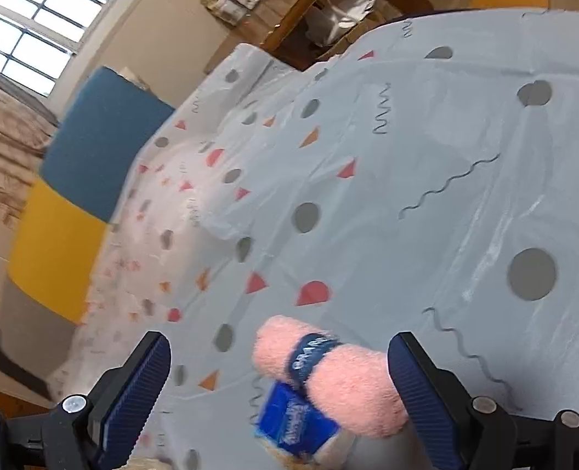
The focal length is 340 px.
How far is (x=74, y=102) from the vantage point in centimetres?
78.6

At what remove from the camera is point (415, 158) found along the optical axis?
25.1 cm

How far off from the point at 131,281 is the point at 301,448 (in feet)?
1.706

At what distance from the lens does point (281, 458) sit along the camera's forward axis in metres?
0.191

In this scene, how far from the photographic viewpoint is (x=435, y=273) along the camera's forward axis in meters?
0.201

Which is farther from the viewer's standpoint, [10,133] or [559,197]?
[10,133]

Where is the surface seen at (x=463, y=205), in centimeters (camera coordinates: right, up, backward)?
(11.7, 2.0, -20.4)

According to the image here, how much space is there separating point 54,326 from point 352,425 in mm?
1144

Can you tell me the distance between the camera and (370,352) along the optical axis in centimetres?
17.5

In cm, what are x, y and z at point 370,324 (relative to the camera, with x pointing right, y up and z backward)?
(5.6, -6.1, -22.3)

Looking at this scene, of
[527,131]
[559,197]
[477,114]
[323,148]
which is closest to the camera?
[559,197]

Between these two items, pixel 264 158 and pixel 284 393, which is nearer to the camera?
pixel 284 393

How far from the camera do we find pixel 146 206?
601 millimetres

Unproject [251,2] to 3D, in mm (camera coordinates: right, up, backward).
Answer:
(-127, 827, -982)

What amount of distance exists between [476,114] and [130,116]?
87.0 cm

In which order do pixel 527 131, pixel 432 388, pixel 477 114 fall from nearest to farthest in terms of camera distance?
pixel 432 388
pixel 527 131
pixel 477 114

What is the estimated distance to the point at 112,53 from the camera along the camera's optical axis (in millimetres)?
950

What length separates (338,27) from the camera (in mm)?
712

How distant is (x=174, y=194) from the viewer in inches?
20.54

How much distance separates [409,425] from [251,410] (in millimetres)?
151

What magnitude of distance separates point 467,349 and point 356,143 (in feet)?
0.711

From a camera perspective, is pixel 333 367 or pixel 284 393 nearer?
pixel 333 367

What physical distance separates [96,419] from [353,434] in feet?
0.562
